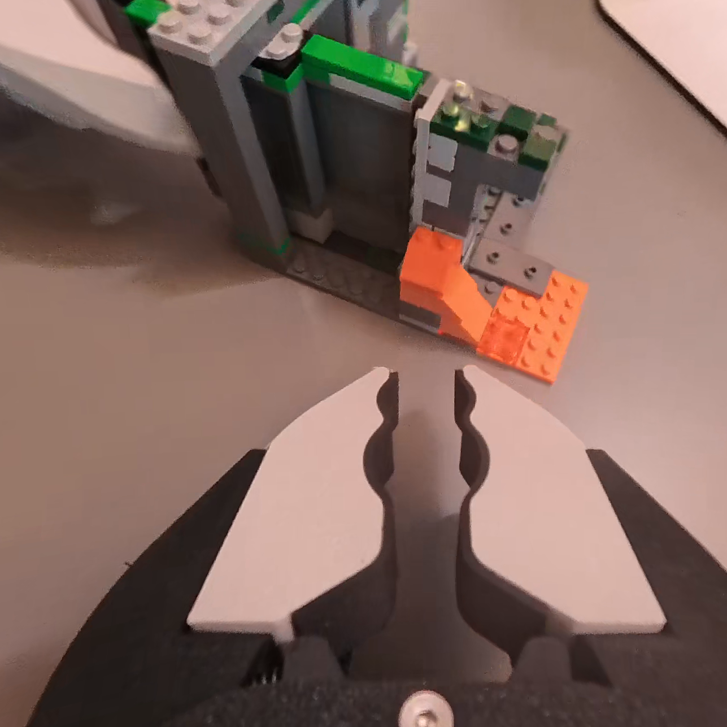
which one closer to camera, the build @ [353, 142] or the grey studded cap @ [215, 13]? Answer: the grey studded cap
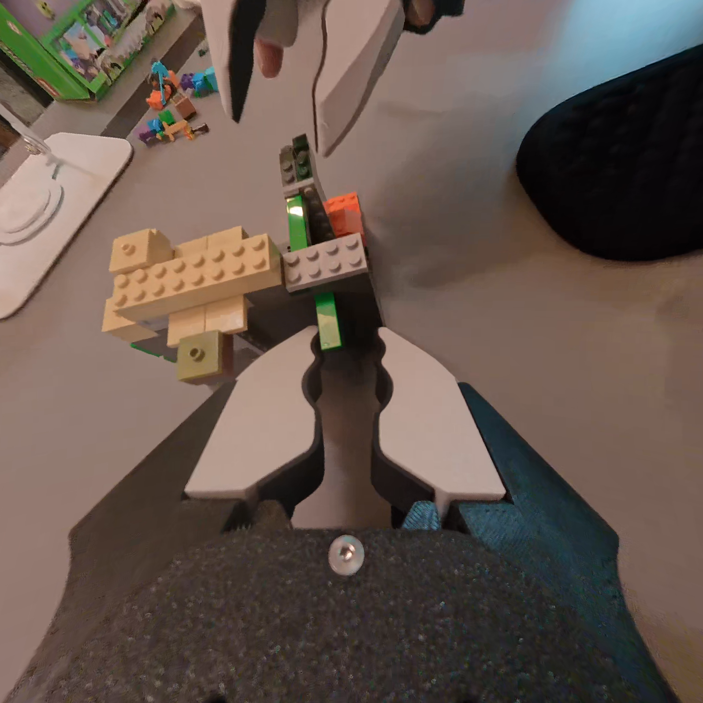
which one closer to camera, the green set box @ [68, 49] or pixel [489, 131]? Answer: pixel [489, 131]
